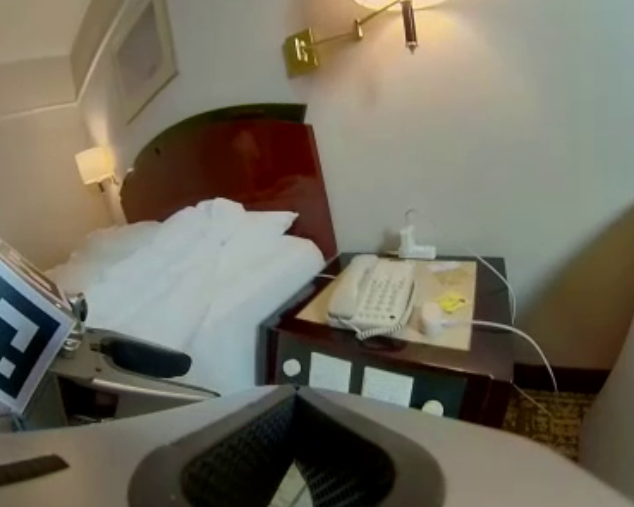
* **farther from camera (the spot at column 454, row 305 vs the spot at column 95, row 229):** The spot at column 95, row 229.
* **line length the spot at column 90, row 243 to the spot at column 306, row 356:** 60.8 in.
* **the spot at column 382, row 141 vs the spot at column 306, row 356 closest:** The spot at column 306, row 356.
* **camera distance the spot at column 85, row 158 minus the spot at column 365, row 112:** 36.5 in.
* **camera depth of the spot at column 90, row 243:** 48.5 in.
